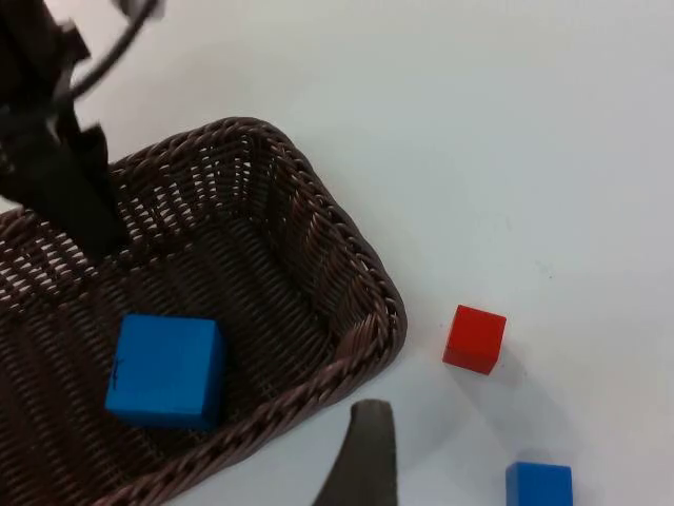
Q1. What does the red block at (x=476, y=332) measure across? Measure in m.
A1. 0.028m.

Q2. How much distance separates the camera from the basket at (x=244, y=242)? Measure in m.
A2. 0.427m.

